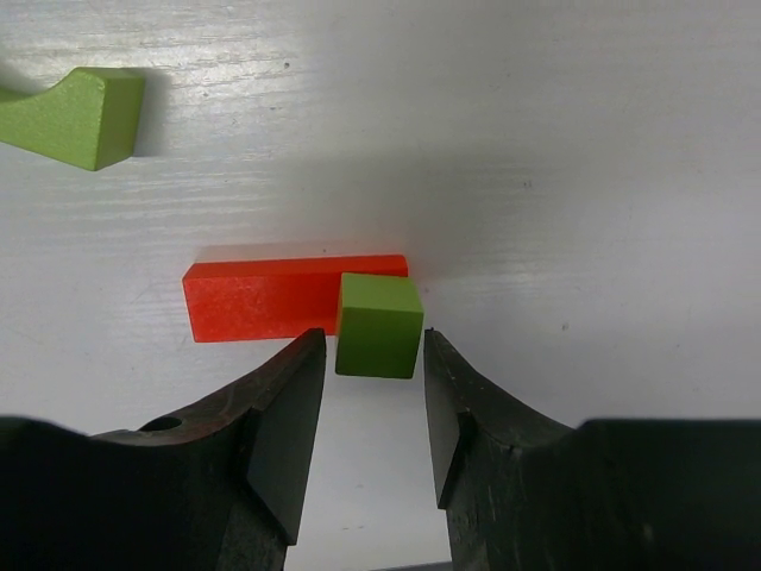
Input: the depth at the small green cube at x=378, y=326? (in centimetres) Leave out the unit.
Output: 13.9
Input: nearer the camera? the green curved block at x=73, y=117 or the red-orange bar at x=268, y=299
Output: green curved block
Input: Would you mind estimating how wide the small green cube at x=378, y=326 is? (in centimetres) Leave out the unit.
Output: 2.5
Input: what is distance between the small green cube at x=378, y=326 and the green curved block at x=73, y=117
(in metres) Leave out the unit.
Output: 0.099
